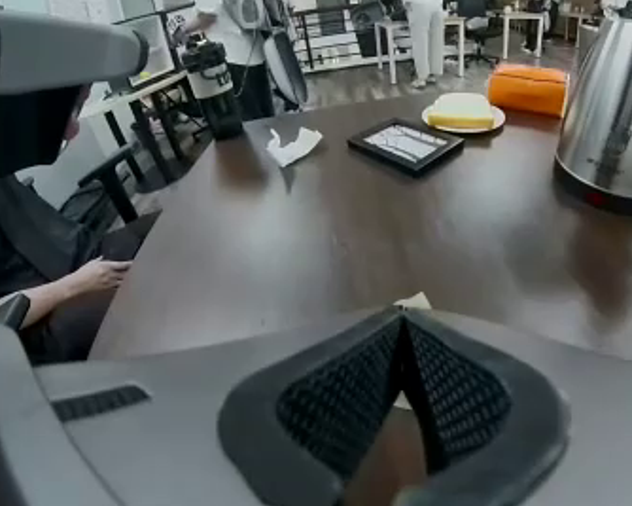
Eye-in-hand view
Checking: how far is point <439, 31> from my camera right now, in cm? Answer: About 208.4cm.
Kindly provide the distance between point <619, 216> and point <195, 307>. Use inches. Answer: About 16.9in.
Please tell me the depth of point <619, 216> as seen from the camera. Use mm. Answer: About 189mm.
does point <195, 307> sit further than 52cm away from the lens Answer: No.
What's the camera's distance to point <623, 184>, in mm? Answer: About 179mm.
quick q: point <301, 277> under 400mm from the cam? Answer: Yes.
